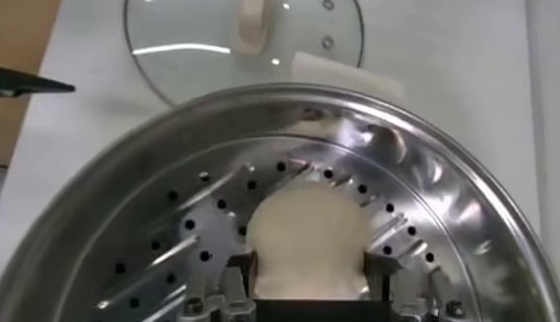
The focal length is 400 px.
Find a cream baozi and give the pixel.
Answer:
(306, 235)

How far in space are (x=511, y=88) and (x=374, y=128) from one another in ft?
1.240

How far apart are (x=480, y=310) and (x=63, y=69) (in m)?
0.453

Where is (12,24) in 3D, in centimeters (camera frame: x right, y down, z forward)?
(-71.3, -36.3, 107.9)

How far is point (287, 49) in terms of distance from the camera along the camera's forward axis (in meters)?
0.476

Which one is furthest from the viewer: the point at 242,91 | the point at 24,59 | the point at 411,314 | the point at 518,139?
the point at 24,59

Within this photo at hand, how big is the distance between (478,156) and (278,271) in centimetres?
35.6

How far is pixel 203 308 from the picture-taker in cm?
14.5

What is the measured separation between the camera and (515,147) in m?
0.492

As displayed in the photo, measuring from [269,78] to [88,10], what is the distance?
216 mm

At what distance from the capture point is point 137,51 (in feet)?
1.468

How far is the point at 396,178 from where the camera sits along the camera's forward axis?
27.5 cm

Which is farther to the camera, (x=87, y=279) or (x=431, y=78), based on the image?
(x=431, y=78)

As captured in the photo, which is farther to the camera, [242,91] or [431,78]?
[431,78]

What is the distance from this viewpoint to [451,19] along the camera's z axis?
530 millimetres

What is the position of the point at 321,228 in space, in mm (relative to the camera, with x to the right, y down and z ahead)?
(25, 40, 237)

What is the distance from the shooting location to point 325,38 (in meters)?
0.487

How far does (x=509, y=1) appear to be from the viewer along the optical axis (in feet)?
1.827
